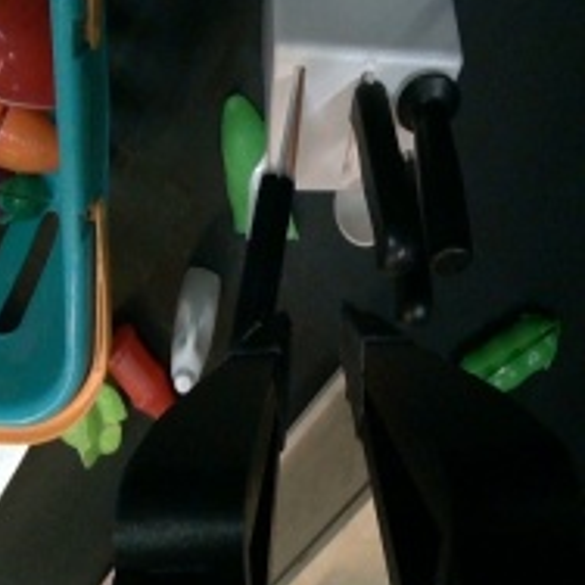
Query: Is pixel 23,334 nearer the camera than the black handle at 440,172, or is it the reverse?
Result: black handle at 440,172
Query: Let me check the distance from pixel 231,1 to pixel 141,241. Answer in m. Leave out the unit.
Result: 0.138
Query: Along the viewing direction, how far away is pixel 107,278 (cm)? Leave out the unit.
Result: 22.4
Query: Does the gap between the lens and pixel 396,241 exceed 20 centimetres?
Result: no
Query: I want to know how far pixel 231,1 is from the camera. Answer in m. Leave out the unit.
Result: 0.289
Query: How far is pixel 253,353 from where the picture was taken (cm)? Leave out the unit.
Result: 11.4
